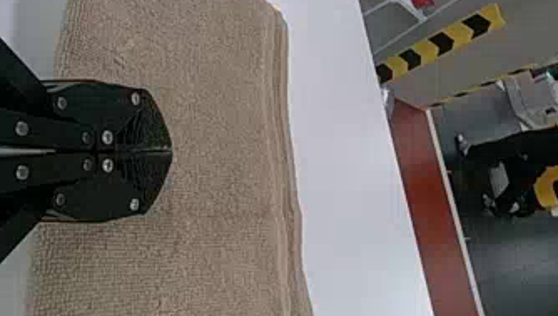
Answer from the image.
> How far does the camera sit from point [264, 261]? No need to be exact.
Approx. 27 cm.
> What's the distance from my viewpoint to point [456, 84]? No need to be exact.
Approx. 239 cm.
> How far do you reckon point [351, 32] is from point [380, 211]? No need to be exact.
Approx. 25 cm.
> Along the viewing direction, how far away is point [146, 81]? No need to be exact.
Approx. 25 cm.
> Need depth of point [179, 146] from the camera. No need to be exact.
Approx. 25 cm.
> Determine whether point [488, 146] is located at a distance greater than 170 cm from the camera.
Yes.
